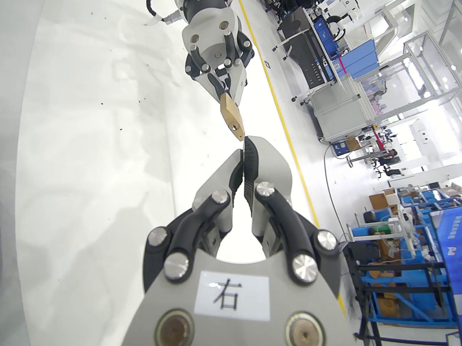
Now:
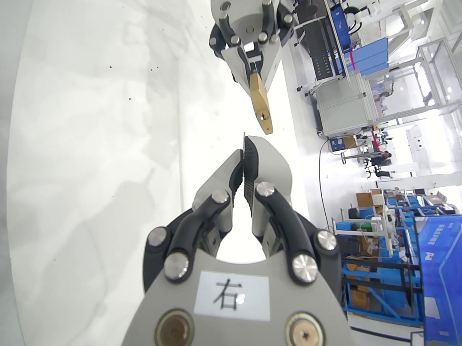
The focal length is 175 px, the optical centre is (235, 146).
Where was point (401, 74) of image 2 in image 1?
[393, 71]
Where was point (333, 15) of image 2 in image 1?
[316, 27]
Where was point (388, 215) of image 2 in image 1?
[404, 214]
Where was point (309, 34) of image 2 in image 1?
[295, 47]
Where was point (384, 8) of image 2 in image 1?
[366, 12]
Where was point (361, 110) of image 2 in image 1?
[358, 112]
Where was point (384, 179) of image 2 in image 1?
[396, 178]
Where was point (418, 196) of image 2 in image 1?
[433, 191]
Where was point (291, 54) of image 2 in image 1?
[281, 67]
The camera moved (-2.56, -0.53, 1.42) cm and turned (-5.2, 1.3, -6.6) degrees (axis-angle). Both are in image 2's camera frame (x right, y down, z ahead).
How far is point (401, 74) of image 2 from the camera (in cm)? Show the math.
In image 1: (393, 71)
Lens distortion: too large to triangulate
Estimated depth ≈ 242.7 cm
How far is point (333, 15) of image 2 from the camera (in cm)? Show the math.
In image 1: (316, 27)
Lens distortion: too large to triangulate
Estimated depth ≈ 241.6 cm
